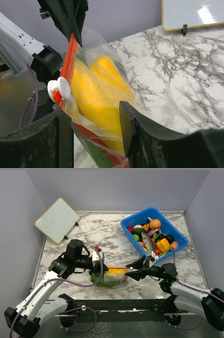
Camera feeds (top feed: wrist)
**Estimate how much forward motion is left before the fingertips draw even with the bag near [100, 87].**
2.7cm

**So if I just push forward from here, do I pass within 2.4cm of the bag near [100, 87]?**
yep

